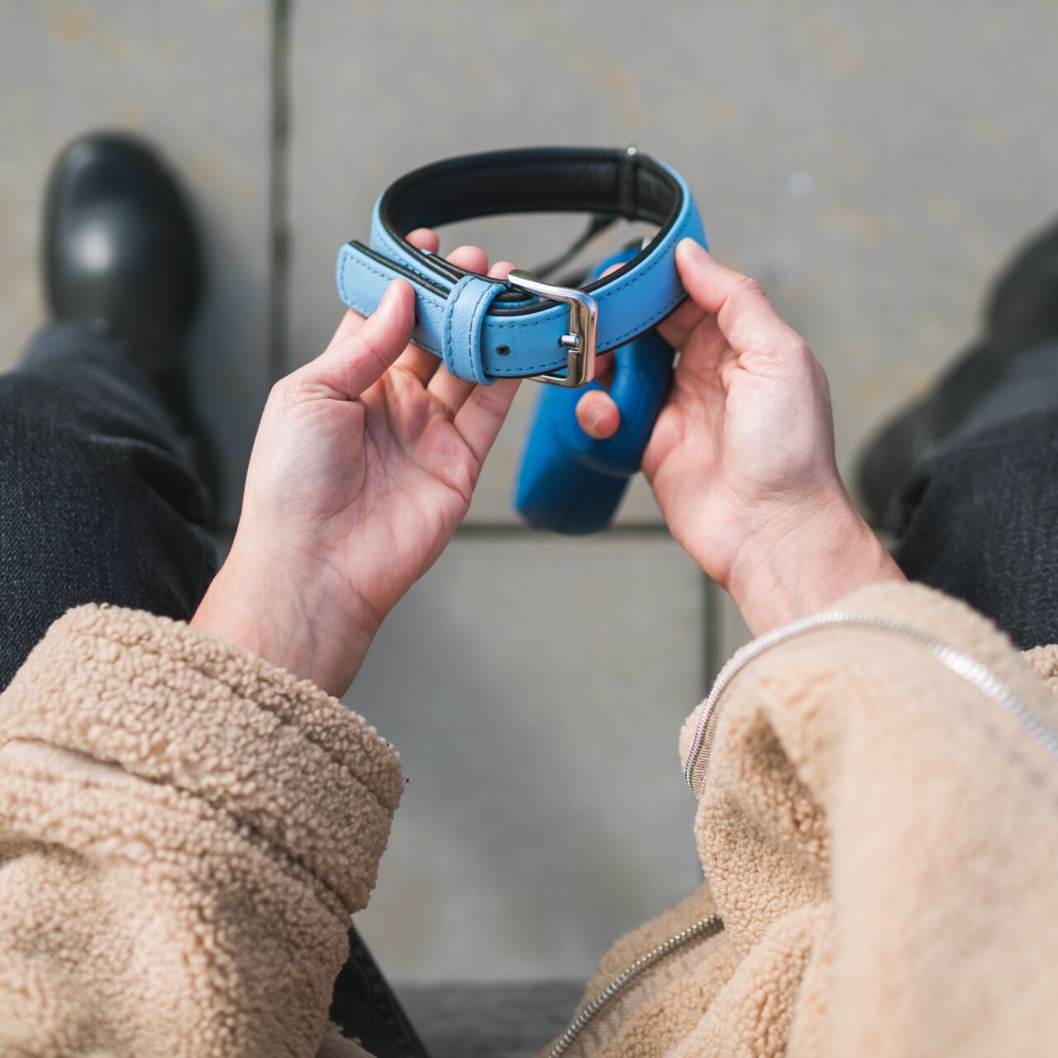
**Question:** Tell me how long the blue leather dog collar @ (524, 302) is, end to end. Round it. Use a full sentence.
**Answer:** The length of the blue leather dog collar @ (524, 302) is about 14 centimetres.

**Question:** Width of the silver buckle @ (577, 329) please. Round it. Use a full sentence.
**Answer:** To fit around the silver buckle @ (577, 329), the fingers should spread 3 centimetres.

**Question:** Give me the width of the black rubber boot @ (121, 248), please. Round it. Use a full sentence.
**Answer:** The span of the black rubber boot @ (121, 248) from edge to edge is 9 centimetres.

**Question:** Tell me how far into the scene the silver buckle @ (577, 329) sits, measured from the camera. Round it. Use a full sentence.
**Answer:** In camera coordinates, the silver buckle @ (577, 329) has a depth of 57 centimetres.

**Question:** What's nearer the camera in this picture, the black rubber boot @ (121, 248) or the blue leather dog collar @ (524, 302)? Use a full sentence.
**Answer:** Between the black rubber boot @ (121, 248) and the blue leather dog collar @ (524, 302), the lens is nearest to the blue leather dog collar.

